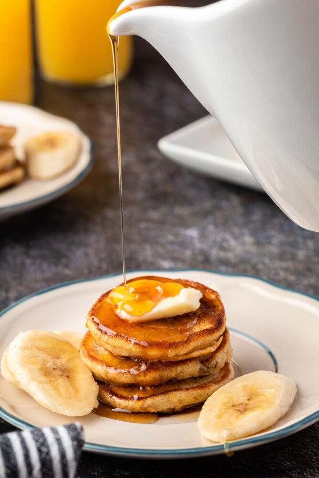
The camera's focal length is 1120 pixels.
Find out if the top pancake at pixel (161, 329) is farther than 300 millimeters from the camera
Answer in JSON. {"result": true}
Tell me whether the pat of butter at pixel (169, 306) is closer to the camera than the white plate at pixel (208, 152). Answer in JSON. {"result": true}
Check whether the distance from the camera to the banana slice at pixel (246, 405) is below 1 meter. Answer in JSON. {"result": true}
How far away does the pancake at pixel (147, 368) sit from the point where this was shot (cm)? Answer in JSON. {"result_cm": 54.1}
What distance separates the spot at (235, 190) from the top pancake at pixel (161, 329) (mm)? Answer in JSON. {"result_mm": 315}
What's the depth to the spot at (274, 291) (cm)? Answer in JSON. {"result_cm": 63.3}
